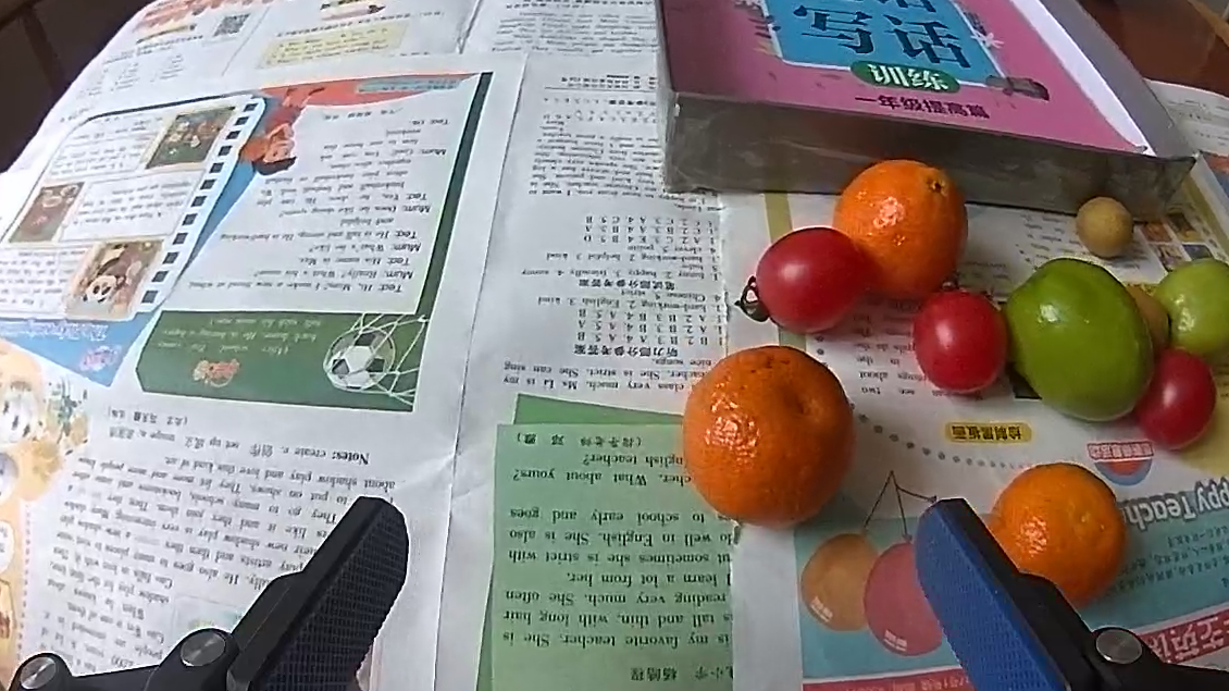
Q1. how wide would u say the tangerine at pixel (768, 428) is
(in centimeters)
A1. I'd estimate 3.9 centimeters.

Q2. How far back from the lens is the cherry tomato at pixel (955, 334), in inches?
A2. Approximately 6.9 inches.

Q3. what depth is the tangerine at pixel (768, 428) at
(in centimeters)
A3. It's 13.9 centimeters away.

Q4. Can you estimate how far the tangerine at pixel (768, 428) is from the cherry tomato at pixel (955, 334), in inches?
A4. 2.8 inches or so.

